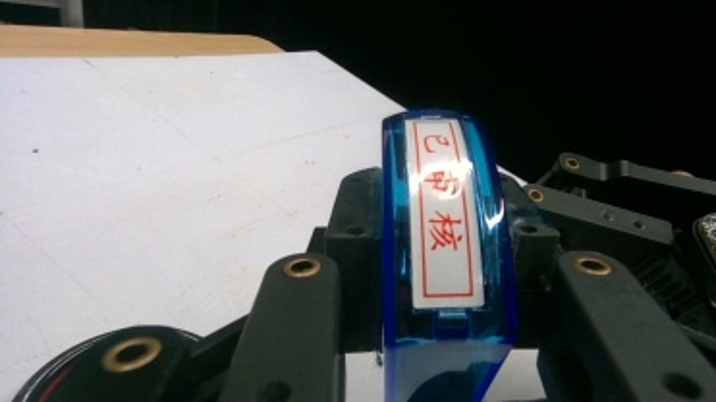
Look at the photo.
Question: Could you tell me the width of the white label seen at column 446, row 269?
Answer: 1.3 centimetres

